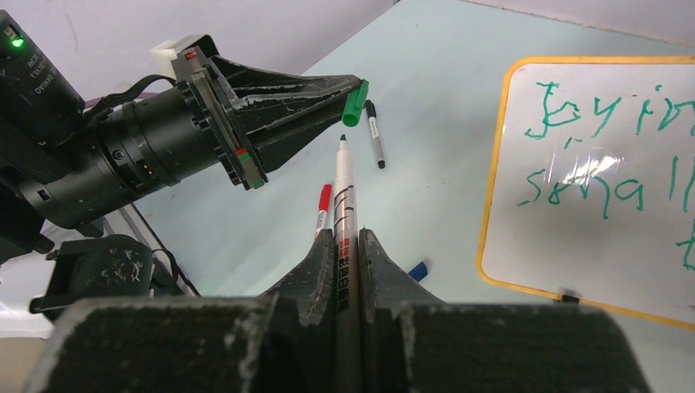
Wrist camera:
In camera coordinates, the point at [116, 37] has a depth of 49.7 cm.
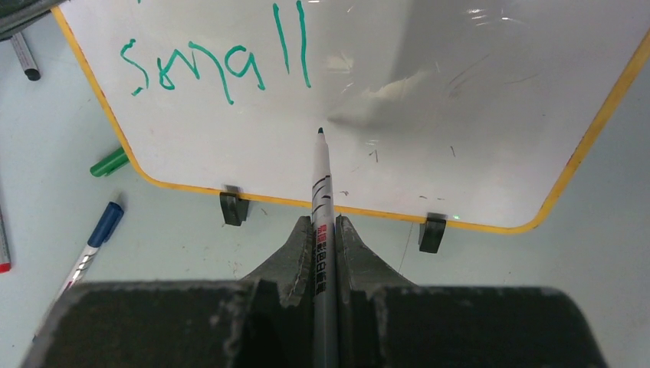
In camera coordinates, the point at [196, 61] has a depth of 18.9 cm.
